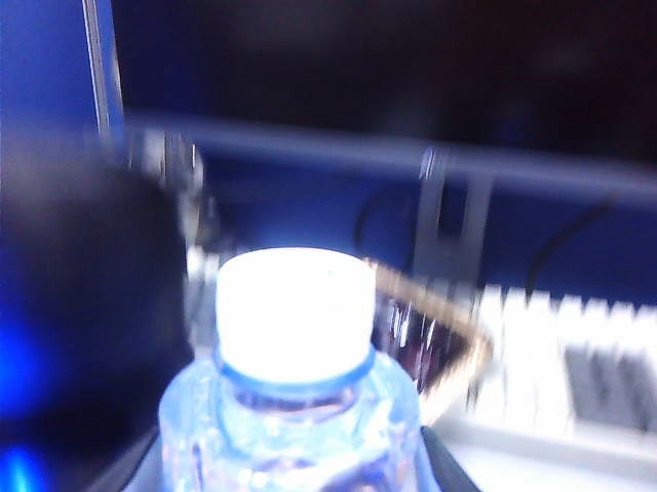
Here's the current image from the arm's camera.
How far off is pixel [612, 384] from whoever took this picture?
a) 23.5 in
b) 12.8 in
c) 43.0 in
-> b
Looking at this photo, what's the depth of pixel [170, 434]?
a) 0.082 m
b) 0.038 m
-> a
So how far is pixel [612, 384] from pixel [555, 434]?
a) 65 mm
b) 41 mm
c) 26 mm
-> a
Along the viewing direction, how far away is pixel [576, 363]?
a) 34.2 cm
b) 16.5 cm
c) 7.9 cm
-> a
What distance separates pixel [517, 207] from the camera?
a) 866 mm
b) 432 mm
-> b
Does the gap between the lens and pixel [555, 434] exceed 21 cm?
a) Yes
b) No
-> a
